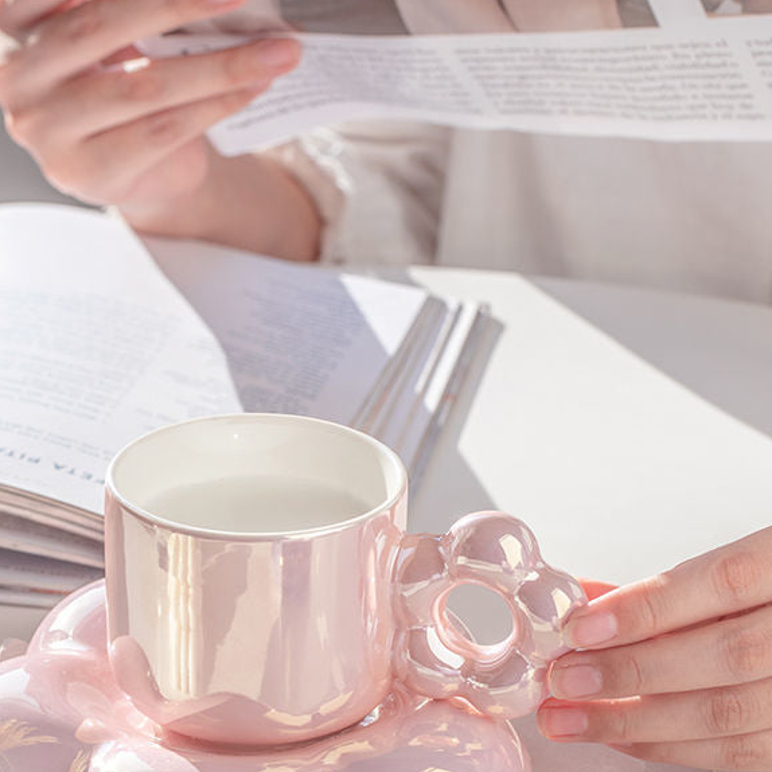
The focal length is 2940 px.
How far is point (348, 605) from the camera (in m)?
0.825
